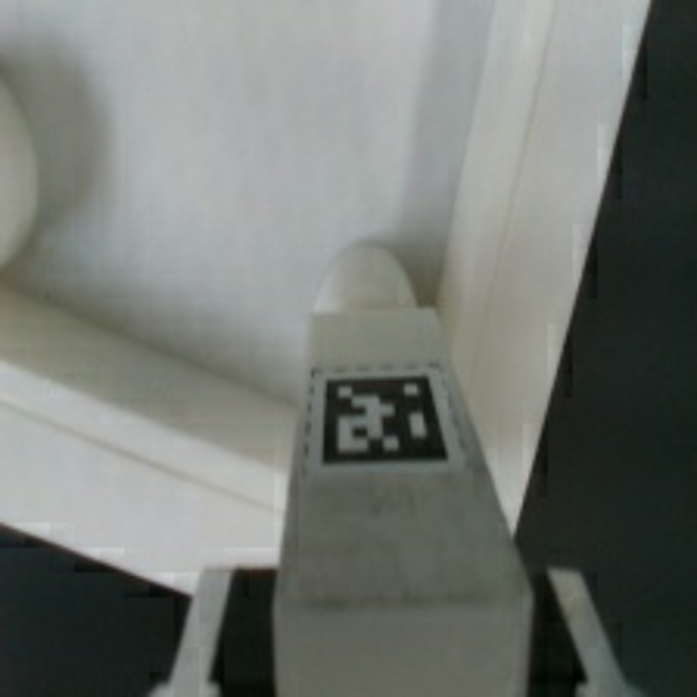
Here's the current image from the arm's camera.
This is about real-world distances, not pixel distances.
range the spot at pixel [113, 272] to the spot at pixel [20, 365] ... 3 cm
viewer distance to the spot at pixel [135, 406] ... 13 cm
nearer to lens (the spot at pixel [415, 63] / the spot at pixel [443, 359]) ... the spot at pixel [443, 359]
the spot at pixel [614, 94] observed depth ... 11 cm
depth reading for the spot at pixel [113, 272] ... 14 cm
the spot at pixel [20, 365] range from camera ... 13 cm
